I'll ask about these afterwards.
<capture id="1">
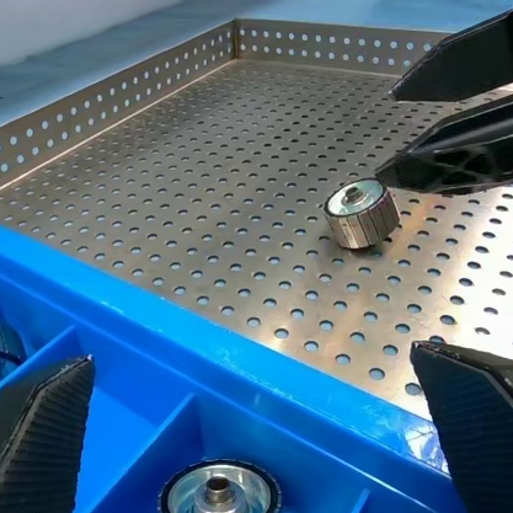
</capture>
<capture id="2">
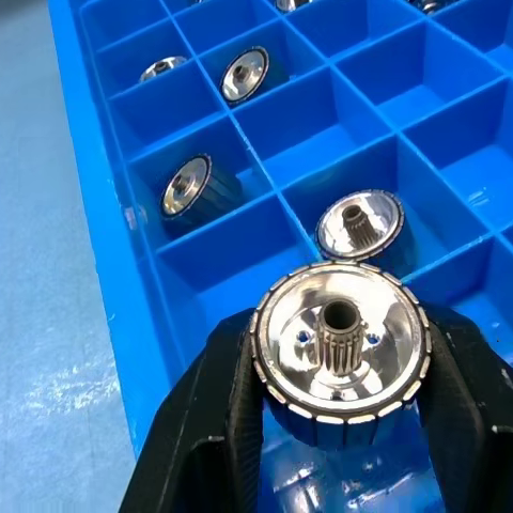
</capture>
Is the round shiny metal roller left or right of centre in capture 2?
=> Right
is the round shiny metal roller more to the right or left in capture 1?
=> Right
